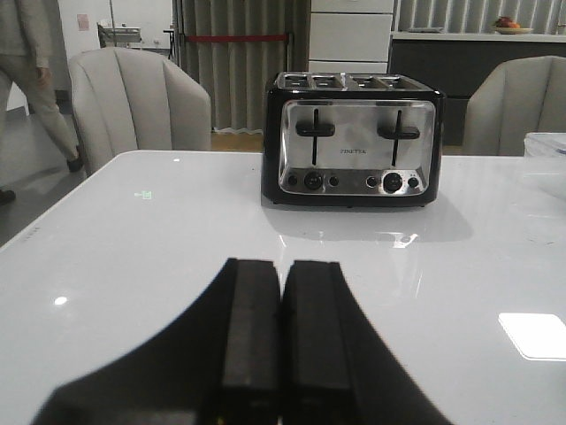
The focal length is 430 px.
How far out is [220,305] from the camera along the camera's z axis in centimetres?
9.1

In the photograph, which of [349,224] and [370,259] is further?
[349,224]

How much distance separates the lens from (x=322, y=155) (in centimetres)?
61.8

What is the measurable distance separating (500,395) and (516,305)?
5.18 inches

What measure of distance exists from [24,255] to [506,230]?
1.993 feet

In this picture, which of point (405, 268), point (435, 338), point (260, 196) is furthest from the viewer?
point (260, 196)

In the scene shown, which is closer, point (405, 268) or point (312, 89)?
point (405, 268)

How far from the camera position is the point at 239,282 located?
0.330ft

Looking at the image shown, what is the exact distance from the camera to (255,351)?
78 mm

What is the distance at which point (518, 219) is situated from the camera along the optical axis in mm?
626

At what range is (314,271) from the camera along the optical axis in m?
0.106

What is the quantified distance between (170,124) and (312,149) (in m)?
1.070

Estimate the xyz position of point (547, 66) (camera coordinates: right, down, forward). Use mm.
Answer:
(939, -447, 1555)

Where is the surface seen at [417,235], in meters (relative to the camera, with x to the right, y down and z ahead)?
(0.176, 0.057, 0.571)

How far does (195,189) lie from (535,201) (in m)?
0.542

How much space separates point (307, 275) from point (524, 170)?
2.783ft

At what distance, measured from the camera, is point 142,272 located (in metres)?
0.479

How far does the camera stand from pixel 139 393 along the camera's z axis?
61 millimetres

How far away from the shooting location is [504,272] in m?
0.489

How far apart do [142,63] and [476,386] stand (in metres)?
1.435

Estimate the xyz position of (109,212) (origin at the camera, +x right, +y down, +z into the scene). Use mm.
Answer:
(-250, 29, 624)

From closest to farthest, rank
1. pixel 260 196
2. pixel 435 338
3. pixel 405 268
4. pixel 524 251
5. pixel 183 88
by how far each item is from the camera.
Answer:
pixel 435 338 → pixel 405 268 → pixel 524 251 → pixel 260 196 → pixel 183 88
